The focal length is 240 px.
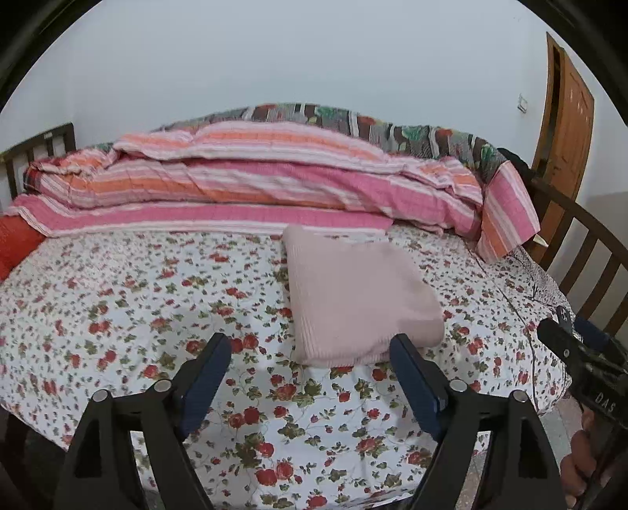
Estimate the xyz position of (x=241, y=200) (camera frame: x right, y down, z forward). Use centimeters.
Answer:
(-16.8, -17.6, 55.7)

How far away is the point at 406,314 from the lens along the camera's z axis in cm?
28.8

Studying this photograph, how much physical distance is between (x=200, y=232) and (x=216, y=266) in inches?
5.54

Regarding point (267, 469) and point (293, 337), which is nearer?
point (267, 469)

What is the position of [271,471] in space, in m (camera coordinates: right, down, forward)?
(-0.041, 0.209, 0.187)

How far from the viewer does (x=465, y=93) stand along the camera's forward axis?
0.632 metres

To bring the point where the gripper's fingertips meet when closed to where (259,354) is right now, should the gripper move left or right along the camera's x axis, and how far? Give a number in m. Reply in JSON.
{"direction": "left", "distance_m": 0.061}

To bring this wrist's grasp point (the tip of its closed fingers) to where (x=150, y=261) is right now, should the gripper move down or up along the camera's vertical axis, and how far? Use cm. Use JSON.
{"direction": "up", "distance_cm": 5.5}

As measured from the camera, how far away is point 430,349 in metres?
0.296

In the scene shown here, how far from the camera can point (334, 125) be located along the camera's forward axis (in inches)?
23.26

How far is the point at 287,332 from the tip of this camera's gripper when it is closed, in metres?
0.181

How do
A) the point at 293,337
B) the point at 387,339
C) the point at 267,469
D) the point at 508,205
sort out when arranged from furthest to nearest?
the point at 508,205 > the point at 293,337 > the point at 387,339 > the point at 267,469

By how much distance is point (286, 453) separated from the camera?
0.663 feet

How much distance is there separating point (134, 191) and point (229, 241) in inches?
12.98

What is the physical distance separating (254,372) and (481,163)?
82.5 cm

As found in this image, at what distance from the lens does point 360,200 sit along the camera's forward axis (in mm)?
575

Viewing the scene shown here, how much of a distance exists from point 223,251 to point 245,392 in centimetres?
28.8

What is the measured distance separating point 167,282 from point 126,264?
0.122 metres

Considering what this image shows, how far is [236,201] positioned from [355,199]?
294 millimetres

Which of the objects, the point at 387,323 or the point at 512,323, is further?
the point at 512,323

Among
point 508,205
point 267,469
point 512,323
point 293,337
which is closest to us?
point 267,469

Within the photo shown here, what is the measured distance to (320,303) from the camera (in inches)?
11.56

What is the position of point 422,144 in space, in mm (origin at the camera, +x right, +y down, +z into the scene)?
(353, -404, 625)

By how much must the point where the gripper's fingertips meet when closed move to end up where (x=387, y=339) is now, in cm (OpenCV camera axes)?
(8.8, 4.2, 12.8)

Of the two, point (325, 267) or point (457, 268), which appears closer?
point (325, 267)

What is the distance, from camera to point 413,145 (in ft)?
2.073

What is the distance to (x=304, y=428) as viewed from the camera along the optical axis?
0.217m
